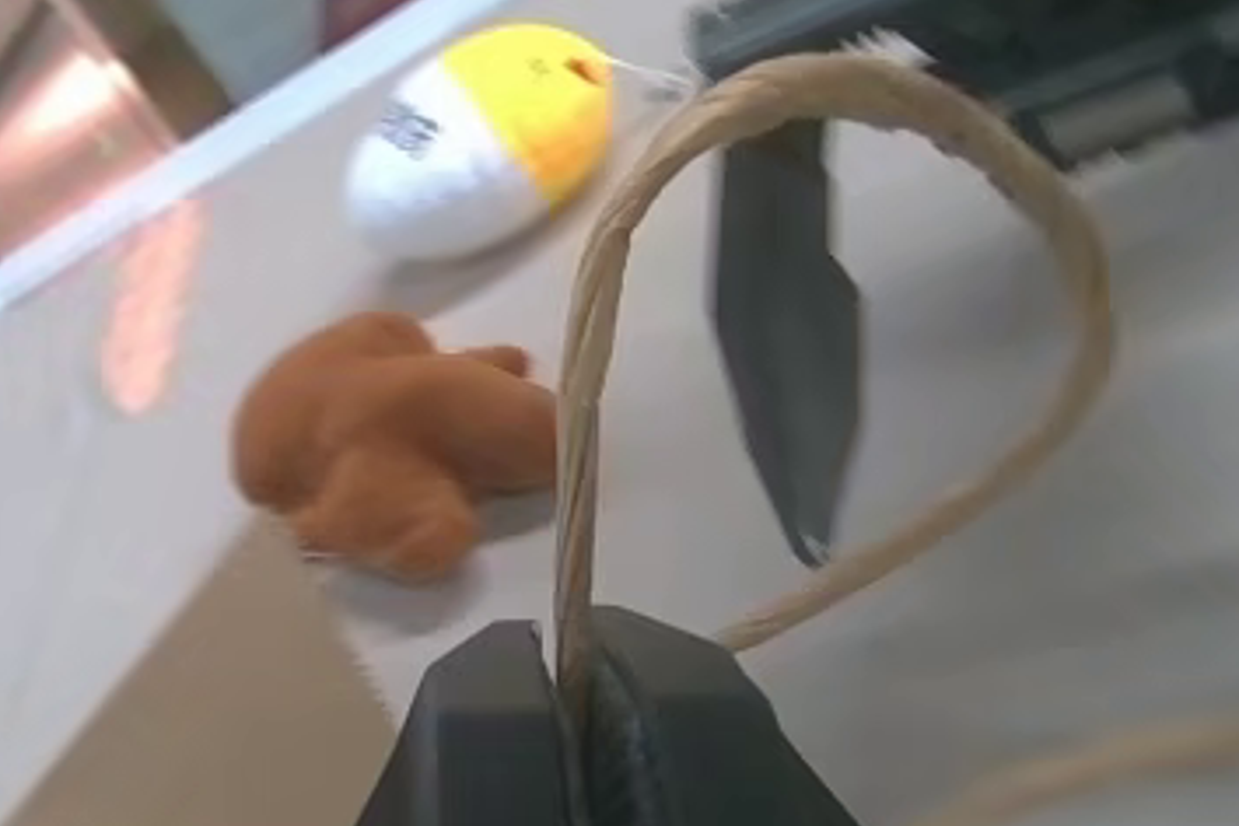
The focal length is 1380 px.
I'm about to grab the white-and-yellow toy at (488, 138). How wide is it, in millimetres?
63 millimetres.
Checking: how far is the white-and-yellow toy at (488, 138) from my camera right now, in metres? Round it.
0.43 metres.
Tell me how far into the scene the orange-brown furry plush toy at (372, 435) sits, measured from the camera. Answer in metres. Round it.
0.35 metres.
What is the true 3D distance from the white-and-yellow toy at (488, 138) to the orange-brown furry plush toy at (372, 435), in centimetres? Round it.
14 centimetres.
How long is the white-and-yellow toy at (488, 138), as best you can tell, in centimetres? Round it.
10 centimetres.
